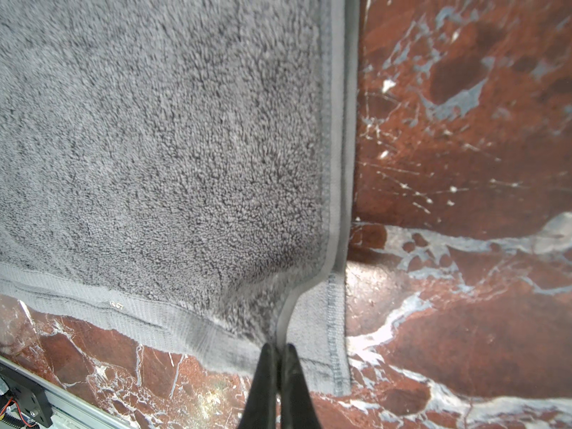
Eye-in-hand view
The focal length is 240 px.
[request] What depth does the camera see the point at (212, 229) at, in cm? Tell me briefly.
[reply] From the viewpoint of this photo, the point at (212, 229) is 12.9 centimetres away.
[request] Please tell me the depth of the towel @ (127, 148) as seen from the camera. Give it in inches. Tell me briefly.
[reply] The towel @ (127, 148) is at a depth of 5.0 inches.
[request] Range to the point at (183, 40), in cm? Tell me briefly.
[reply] In camera coordinates, the point at (183, 40) has a depth of 10.0 centimetres.
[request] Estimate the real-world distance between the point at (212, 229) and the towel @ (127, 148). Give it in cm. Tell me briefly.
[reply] From the point at (212, 229) to the towel @ (127, 148) it is 6.1 centimetres.
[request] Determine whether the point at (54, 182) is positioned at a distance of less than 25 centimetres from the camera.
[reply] yes
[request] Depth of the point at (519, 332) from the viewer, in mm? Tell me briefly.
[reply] The camera sees the point at (519, 332) at a depth of 109 millimetres.
